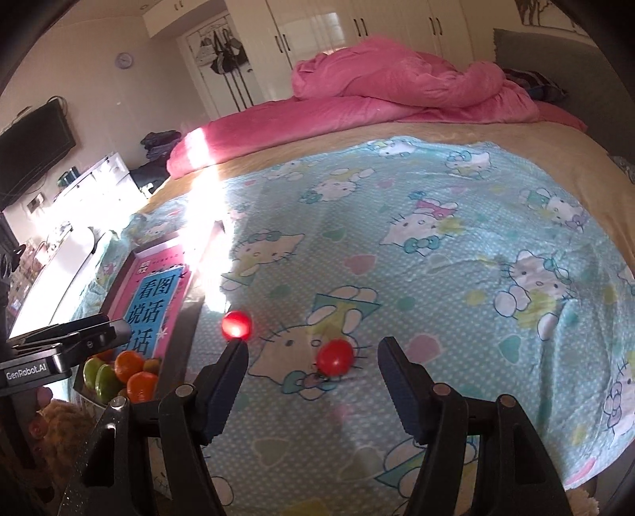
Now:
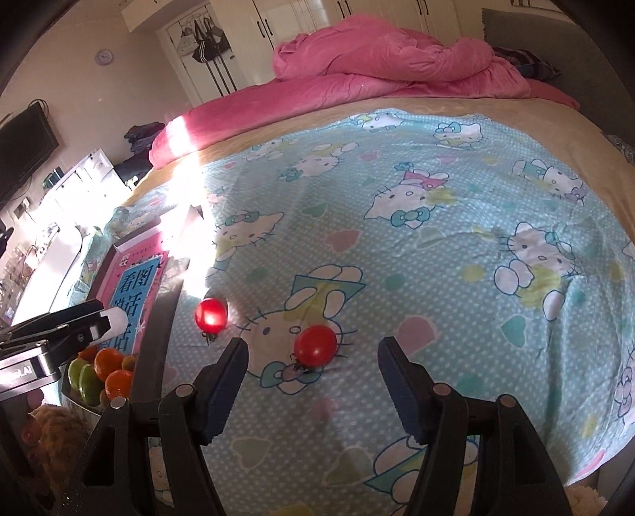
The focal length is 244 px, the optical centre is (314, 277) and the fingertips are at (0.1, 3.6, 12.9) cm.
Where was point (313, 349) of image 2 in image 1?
[332, 360]
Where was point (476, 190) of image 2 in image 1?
[483, 220]
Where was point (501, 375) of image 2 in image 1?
[497, 386]
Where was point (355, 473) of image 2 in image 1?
[366, 470]
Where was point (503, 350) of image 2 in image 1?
[499, 365]
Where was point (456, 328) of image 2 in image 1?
[459, 345]
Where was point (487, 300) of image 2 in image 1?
[487, 321]
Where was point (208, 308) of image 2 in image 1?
[233, 320]
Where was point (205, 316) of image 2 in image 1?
[231, 327]
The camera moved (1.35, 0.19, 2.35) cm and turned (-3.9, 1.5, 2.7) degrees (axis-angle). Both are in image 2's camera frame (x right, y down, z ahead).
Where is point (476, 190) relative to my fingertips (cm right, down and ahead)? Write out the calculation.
Same point in image 1: (483, 220)
Lens distortion: too large to triangulate
Estimated depth ≈ 22.4 cm
Right of the camera ≈ 18.8 cm
Down from the camera ≈ -10.1 cm
From the fingertips = (right, down, depth) − fingertips = (18.8, -10.1, 22.4) − (0.1, 3.6, 12.9) = (18.7, -13.7, 9.5) cm
Between the fingers? no
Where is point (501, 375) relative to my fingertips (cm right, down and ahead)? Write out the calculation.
Same point in image 1: (497, 386)
Lens distortion: too large to triangulate
Estimated depth ≈ 11.5 cm
Right of the camera ≈ 12.2 cm
Down from the camera ≈ 6.3 cm
From the fingertips = (right, down, depth) − fingertips = (12.2, 6.3, 11.5) − (0.1, 3.6, 12.9) = (12.1, 2.7, -1.4) cm
Between the fingers? no
